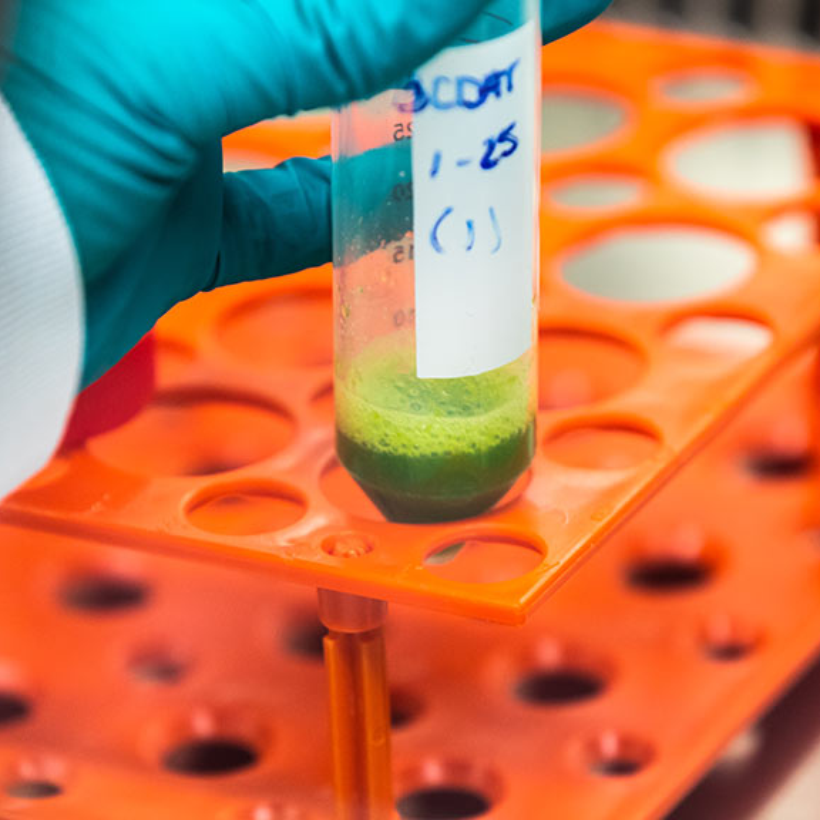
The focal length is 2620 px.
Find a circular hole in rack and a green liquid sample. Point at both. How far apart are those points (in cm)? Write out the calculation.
Circular hole in rack: pixel (194, 434), depth ≈ 45.7 cm
Green liquid sample: pixel (433, 434), depth ≈ 33.2 cm
Offset across the image ≈ 4.4 cm
Depth offset = 45.7 - 33.2 = 12.5 cm
Distance = √(offset across the image² + depth offset²) = √(4.4² + 12.5²) = 13.3 cm
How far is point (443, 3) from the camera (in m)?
0.31
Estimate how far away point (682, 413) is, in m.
0.37
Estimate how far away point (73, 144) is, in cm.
31.3
